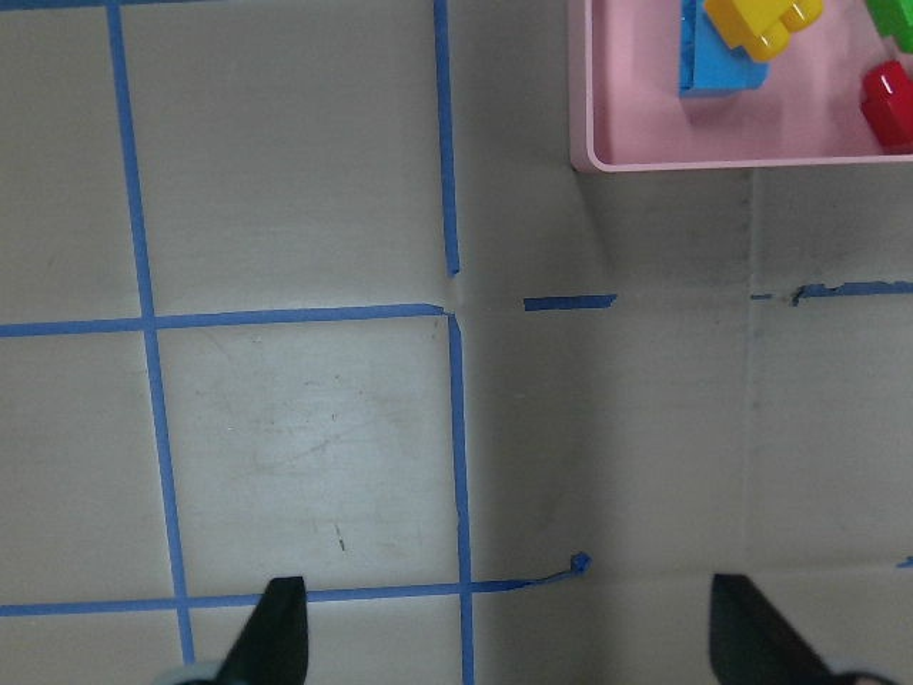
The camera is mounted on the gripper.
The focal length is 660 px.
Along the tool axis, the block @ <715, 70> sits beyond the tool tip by 13.1 inches.
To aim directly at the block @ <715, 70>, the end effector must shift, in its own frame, up.
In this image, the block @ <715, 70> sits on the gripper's right.
